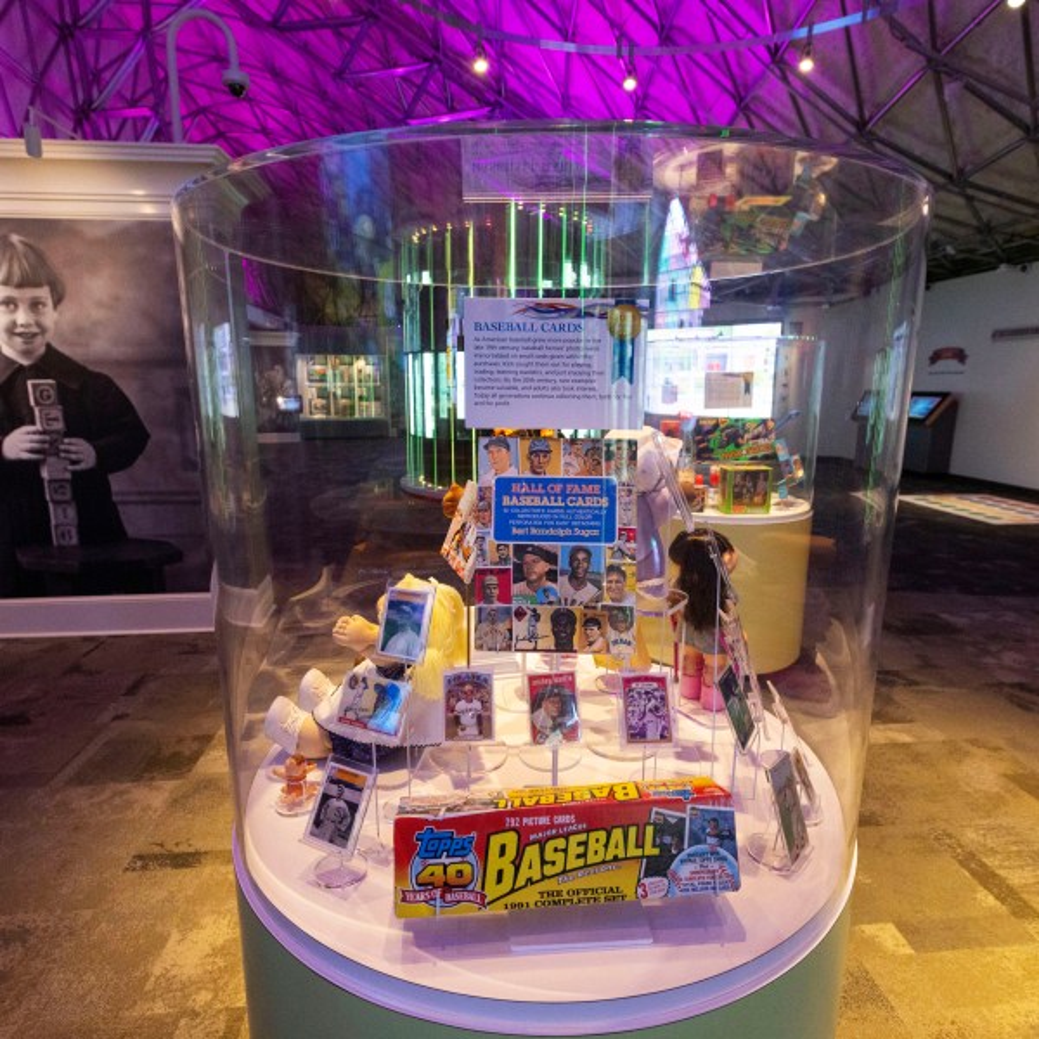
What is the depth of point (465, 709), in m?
1.36
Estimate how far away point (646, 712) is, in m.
1.41
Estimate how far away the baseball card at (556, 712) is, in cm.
139.9
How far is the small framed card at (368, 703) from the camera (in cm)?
137.0
